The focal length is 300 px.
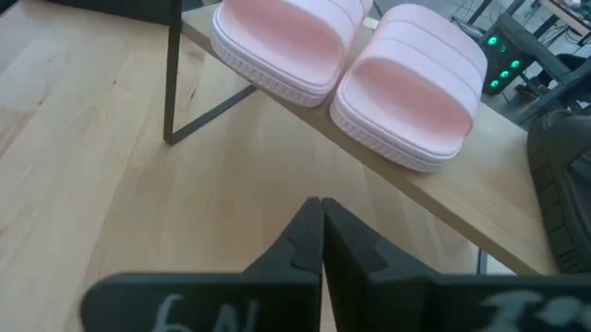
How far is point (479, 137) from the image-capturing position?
0.274 meters

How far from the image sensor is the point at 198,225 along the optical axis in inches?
11.05

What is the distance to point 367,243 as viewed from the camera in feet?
0.234

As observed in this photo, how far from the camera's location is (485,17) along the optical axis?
3.707 metres

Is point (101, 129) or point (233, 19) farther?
point (101, 129)

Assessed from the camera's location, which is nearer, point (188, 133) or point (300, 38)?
point (300, 38)

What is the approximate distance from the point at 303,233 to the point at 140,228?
9.19 inches

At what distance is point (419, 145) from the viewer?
0.600ft

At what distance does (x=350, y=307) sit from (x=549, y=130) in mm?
313

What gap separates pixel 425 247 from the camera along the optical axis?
37.0cm

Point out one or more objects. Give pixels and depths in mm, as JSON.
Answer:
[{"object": "pink slides", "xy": [416, 83], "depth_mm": 183}]

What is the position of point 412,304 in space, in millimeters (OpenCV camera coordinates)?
(17, 21, 44)

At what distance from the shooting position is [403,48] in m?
0.189

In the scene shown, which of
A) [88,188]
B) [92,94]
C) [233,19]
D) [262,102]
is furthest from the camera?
[262,102]

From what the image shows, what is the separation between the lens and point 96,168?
27.7cm

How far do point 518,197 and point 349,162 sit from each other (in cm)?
20.8

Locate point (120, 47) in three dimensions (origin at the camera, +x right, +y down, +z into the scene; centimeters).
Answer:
(-23.1, -15.3, 38.7)

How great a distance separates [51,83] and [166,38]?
0.554 feet
